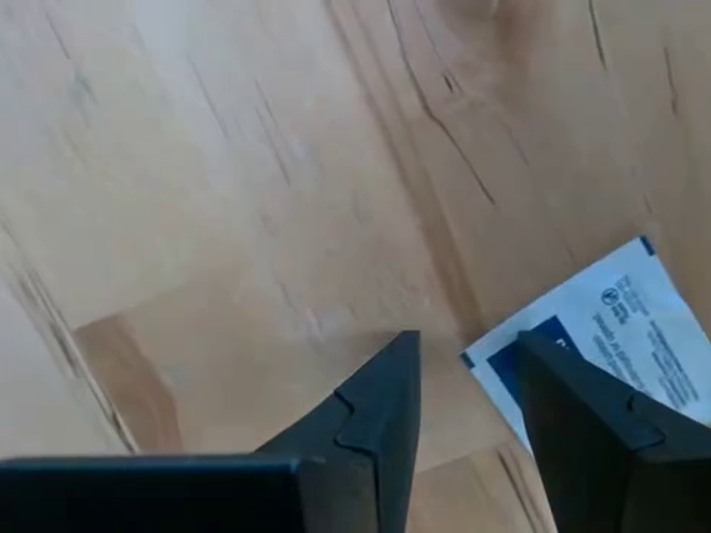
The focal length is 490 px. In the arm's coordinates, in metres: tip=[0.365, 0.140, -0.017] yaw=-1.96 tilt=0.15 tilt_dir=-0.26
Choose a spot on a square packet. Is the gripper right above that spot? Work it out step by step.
Square packet: pixel (615, 348)
Where the gripper would land: (471, 350)
Error right in the picture ≈ 0.030 m
Error up in the picture ≈ 0.004 m
Picture right, in the arm's axes = (cos(yaw), sin(yaw)) = (cos(-1.96), sin(-1.96)) = (-0.379, -0.925)
Picture up, in the arm's axes = (-sin(yaw), cos(yaw)) = (0.925, -0.379)
Move = error right * picture right + error up * picture up = 0.030 * (-0.379, -0.925) + 0.004 * (0.925, -0.379) = (-0.008, -0.029) m
New position = tip + move = (0.365, 0.140) + (-0.008, -0.029) = (0.357, 0.111) m
Distance to move = sqrt((-0.008)^2 + (-0.029)^2) = 0.030 m
Lined up (within 0.02 m)? 0.030 >= 0.02, so no
